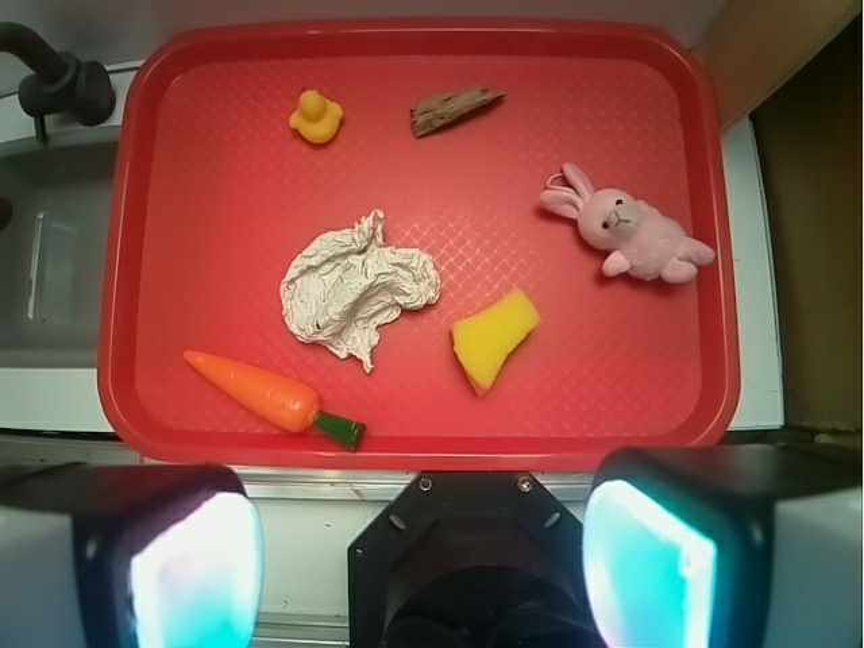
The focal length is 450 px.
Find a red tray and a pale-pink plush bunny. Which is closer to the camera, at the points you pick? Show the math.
Red tray: at (628, 363), depth ≈ 29.4 cm
Pale-pink plush bunny: at (650, 243), depth ≈ 26.5 cm
Comparison: 26.5 < 29.4
Answer: pale-pink plush bunny
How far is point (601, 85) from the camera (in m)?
0.308
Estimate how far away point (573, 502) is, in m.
0.290
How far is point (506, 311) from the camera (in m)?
0.273
